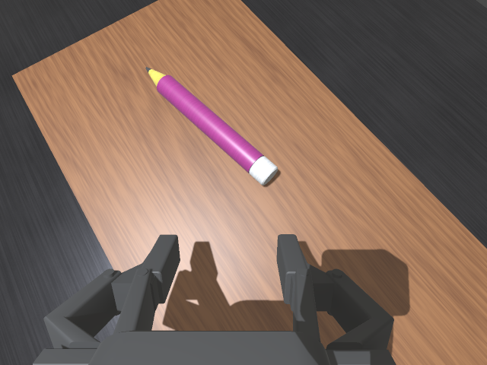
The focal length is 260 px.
Work out how far left or right the marker at pixel (x=214, y=128) is from the claw. (Unit: m) Number only. Positive means right.
-0.014

left or right of the gripper, point (x=65, y=103)?
left

How much should the hand move up or down, in its own frame, to line up with the marker at pixel (x=214, y=128)? (Unit: m) Number only. Positive means up.
0.058

Point (x=65, y=103) relative to the end effector axis, up/down, as seen from the wrist camera? (Unit: m) Number only. Count up as positive.
0.074

